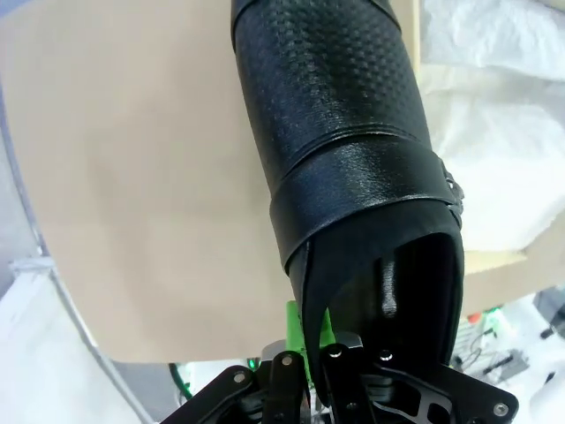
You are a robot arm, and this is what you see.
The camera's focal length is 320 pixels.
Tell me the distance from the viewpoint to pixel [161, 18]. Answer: 28.1 cm
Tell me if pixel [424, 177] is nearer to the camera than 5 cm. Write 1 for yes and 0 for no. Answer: 0
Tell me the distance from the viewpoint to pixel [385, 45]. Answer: 10.8 cm
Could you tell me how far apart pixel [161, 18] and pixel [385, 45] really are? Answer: 28.5 cm
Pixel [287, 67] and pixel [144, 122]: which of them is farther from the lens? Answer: pixel [144, 122]
